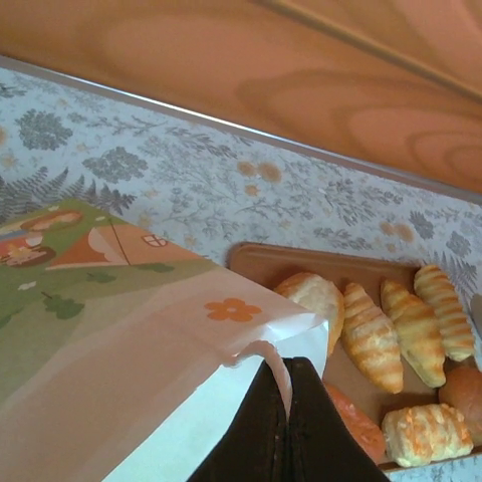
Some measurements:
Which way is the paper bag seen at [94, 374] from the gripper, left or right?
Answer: Left.
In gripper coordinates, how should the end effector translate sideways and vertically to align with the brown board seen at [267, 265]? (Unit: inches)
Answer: 1 in left, 7 in down.
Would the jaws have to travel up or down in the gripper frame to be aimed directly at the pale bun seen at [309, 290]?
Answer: Down.
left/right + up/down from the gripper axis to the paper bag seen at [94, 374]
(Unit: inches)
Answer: 3 in left, 1 in down.
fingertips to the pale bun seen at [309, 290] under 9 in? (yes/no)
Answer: No.
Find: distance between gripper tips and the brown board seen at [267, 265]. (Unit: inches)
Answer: 16 in.
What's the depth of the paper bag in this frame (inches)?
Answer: 5 in.
